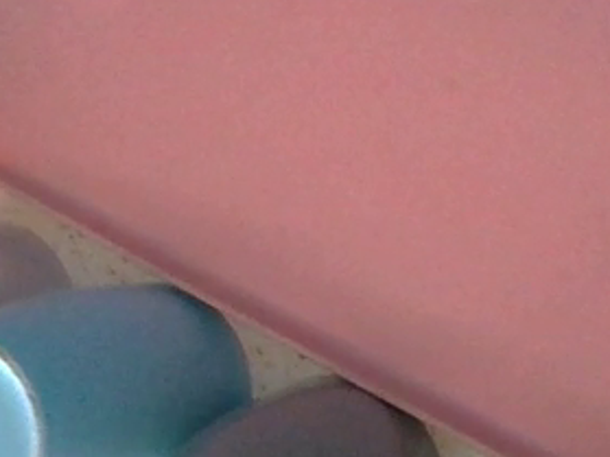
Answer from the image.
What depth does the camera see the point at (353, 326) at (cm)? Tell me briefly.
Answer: The camera depth at the point at (353, 326) is 30.8 centimeters.
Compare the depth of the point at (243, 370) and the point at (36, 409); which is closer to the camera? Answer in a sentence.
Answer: Between the point at (243, 370) and the point at (36, 409), the one more in the foreground is the point at (36, 409).
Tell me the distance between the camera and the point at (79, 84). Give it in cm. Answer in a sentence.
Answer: The distance from the camera to the point at (79, 84) is 35.5 centimeters.
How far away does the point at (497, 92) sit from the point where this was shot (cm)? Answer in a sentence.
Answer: The image puts the point at (497, 92) at a depth of 29.0 centimeters.
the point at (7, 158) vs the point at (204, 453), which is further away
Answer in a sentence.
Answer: Depth comparison of the point at (7, 158) and the point at (204, 453): the farther is the point at (7, 158).
